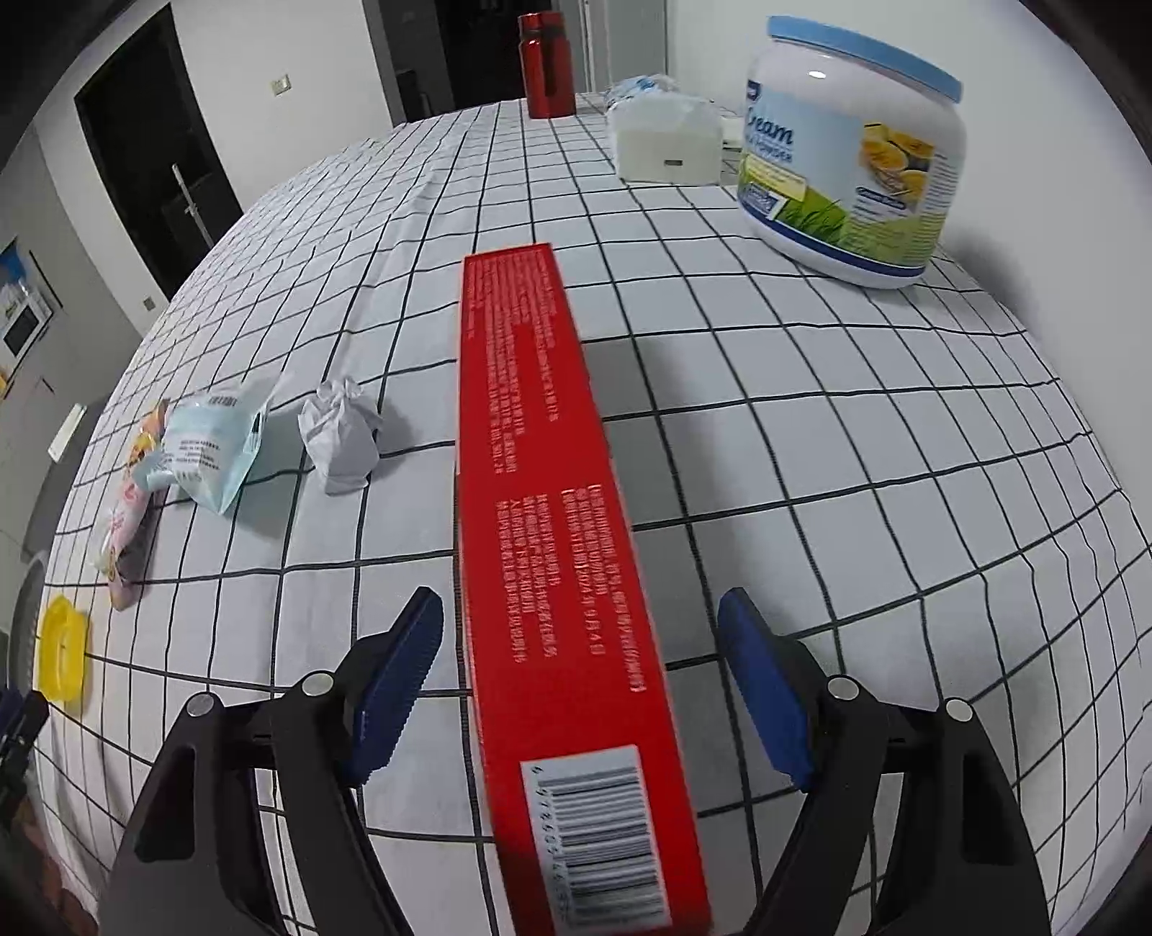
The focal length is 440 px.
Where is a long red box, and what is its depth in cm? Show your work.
Location: (554, 546)
Edges: (464, 620), (641, 585)
Size in the image = √((641 - 464)² + (620 - 585)²) = 180 px
True size ≈ 3.4 cm
Depth = focal length × true size / size in the image = 440 × 3.4 / 180 = 8.3 cm
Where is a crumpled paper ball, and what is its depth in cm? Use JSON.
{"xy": [340, 435], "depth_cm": 15.0}
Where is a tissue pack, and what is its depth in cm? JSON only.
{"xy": [665, 137], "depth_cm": 25.9}
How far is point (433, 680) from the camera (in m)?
0.122
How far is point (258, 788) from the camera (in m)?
0.100
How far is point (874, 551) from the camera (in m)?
0.132
